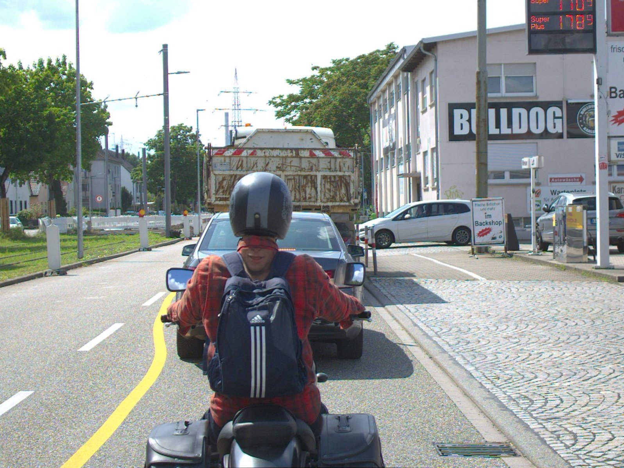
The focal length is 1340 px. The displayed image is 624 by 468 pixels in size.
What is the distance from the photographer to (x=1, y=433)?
9219 mm

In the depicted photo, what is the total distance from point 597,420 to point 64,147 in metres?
68.3

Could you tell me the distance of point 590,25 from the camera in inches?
1002

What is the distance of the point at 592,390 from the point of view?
10683mm

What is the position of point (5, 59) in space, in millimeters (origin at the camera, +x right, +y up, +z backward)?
(-13561, 7656, -59069)

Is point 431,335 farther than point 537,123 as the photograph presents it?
No

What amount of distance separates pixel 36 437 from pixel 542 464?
3348 millimetres

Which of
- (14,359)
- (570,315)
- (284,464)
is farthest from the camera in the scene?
(570,315)

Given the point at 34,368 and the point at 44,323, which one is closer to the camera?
the point at 34,368

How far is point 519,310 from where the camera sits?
720 inches

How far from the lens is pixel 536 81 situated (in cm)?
4965

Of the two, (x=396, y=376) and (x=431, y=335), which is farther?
(x=431, y=335)

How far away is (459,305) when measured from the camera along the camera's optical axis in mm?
19713

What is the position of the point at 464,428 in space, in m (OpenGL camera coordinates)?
(1.07, -1.35, -9.33)

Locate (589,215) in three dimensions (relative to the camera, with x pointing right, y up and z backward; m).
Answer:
(6.59, 0.44, -31.66)

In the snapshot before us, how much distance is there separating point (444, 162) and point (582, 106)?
610 cm

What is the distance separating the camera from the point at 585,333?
15.1 metres

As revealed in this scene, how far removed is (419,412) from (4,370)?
4.54 m

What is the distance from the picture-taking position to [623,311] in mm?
17436

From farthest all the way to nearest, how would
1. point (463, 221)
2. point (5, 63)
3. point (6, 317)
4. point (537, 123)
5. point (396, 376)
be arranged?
point (5, 63) → point (537, 123) → point (463, 221) → point (6, 317) → point (396, 376)

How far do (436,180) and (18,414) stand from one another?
46821mm

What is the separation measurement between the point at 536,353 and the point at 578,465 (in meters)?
5.63

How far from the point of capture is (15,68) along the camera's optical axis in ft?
195
